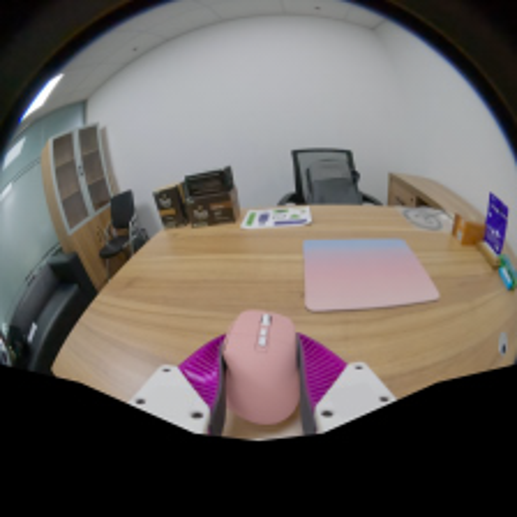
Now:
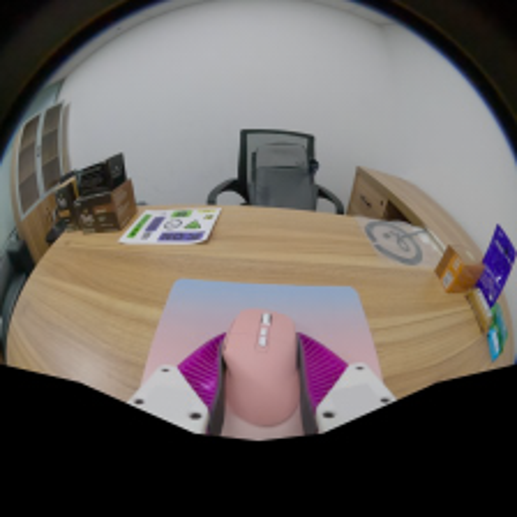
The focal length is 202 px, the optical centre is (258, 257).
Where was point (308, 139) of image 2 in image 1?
[346, 154]
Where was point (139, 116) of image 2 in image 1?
[190, 141]
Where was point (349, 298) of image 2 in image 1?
[401, 244]
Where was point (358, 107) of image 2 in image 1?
[381, 119]
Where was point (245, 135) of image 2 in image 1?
[296, 154]
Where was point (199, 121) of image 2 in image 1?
[249, 144]
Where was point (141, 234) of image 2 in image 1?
[257, 223]
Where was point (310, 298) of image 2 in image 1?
[381, 244]
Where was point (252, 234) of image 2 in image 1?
[336, 218]
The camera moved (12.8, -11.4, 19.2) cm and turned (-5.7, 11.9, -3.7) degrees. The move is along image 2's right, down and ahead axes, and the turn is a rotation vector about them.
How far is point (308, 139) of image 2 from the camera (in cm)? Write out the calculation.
In image 1: (346, 154)
Lens distortion: too large to triangulate
Depth: about 98.0 cm
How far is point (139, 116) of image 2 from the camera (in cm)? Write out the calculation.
In image 1: (190, 141)
Lens distortion: too large to triangulate
Depth: about 110.5 cm
